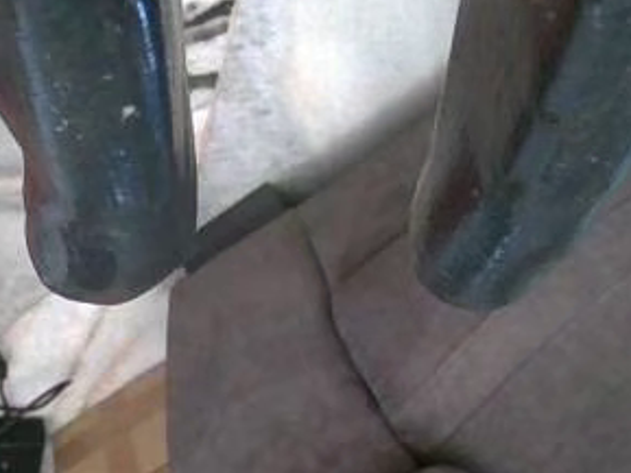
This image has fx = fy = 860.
(1) Between the spot at (514, 365) and the spot at (60, 147), which is further from where the shot was taken?
Solution: spot at (514, 365)
(2) Please report how much more distance separates the camera from the spot at (490, 423) than from the spot at (108, 212). [cm]
Solution: 60.3
(3) Guess how far the spot at (232, 367) is from the lens. [cm]
Solution: 82.6
(4) Tell me the distance from the viewpoint to the spot at (101, 443). [cm]
Solution: 111.3
(5) Along the viewing direction, how far away is the spot at (249, 273)? [cm]
Solution: 88.6
(6) Measure how far the spot at (60, 147) and the spot at (490, 423) are from each other. [cm]
Solution: 65.1
